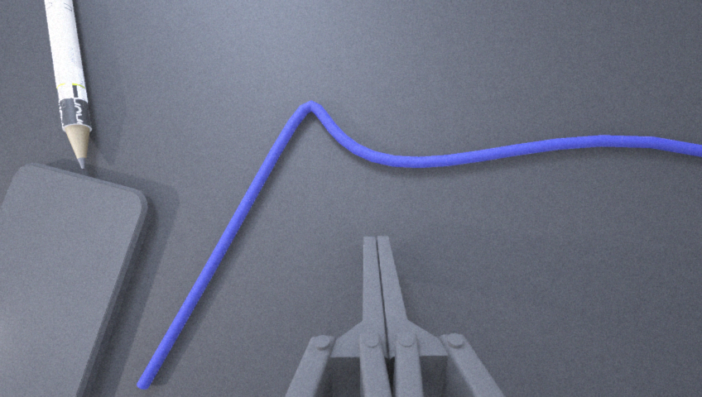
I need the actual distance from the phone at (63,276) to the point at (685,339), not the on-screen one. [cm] ~29.1 centimeters
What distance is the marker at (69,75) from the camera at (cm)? ~18.8 centimeters
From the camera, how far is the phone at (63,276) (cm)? ~17.3 centimeters
